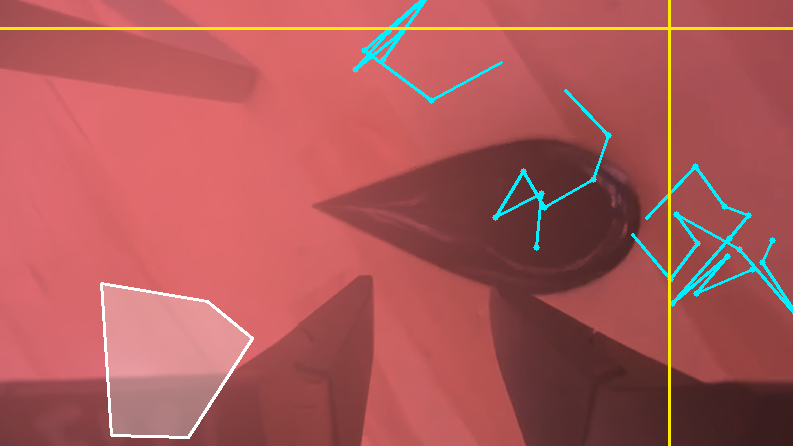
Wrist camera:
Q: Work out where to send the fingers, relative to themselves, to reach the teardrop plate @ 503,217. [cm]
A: That's 2.4 cm right, 1.3 cm up and 2.9 cm forward.
